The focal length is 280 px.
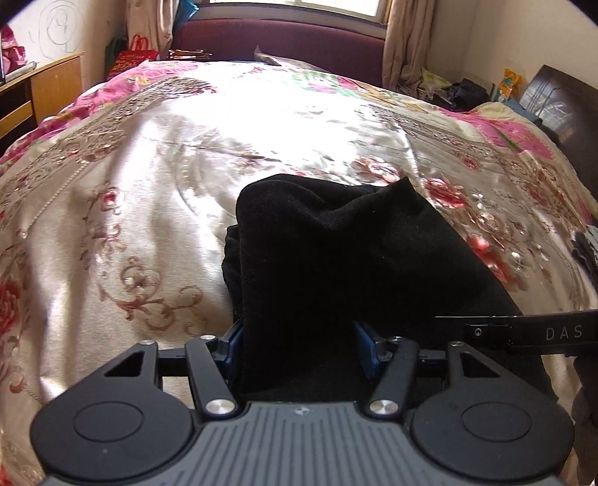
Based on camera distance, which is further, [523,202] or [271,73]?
[271,73]

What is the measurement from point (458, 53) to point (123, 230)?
8.519ft

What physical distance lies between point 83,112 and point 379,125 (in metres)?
0.732

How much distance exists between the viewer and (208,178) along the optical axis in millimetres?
294

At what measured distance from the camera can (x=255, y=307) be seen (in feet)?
0.431

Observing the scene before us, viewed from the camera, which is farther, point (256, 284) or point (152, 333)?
point (152, 333)

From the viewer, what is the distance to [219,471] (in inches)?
1.57

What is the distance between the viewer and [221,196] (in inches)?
10.89

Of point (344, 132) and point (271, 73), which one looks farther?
point (271, 73)

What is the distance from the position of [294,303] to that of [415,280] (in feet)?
0.261

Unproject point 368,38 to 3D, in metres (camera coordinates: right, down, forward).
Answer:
(0.504, -1.632, 1.532)

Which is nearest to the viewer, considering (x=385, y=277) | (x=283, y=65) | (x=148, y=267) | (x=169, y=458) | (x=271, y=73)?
(x=169, y=458)

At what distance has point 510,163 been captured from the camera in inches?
26.09

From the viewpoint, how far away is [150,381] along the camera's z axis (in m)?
0.065

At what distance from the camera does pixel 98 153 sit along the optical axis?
317 millimetres

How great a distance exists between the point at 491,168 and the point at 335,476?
812 mm

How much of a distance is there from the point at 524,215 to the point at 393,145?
341 mm

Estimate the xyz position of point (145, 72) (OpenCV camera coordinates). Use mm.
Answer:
(-534, -644, 685)

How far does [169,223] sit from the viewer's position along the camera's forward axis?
240 millimetres

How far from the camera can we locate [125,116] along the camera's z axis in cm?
43.9

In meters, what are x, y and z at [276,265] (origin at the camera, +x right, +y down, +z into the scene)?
(-0.012, 0.003, 0.137)

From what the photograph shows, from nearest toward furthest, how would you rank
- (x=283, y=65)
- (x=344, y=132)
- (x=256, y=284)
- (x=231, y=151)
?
(x=256, y=284), (x=231, y=151), (x=344, y=132), (x=283, y=65)

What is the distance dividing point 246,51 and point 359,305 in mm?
2118
